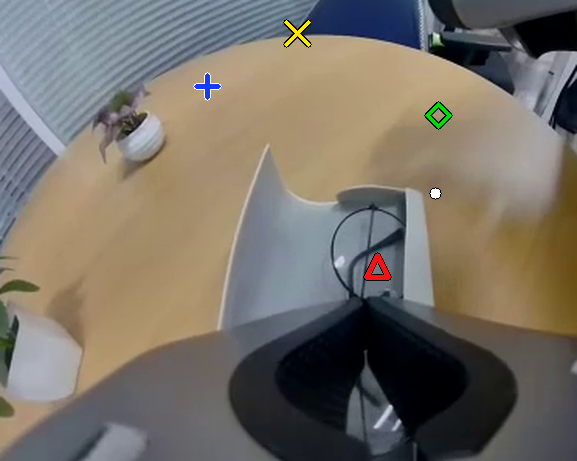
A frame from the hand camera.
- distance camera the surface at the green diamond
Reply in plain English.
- Its depth is about 183 mm.
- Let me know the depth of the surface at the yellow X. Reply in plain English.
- It's about 619 mm away.
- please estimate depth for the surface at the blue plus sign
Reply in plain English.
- It's roughly 367 mm from the lens.
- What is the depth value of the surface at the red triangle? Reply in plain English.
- I'd say 140 mm.
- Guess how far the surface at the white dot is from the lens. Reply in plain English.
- The depth is 150 mm.
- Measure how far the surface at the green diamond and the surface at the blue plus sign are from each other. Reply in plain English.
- I get 373 mm.
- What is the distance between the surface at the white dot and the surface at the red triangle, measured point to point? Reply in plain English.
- My estimate is 74 mm.
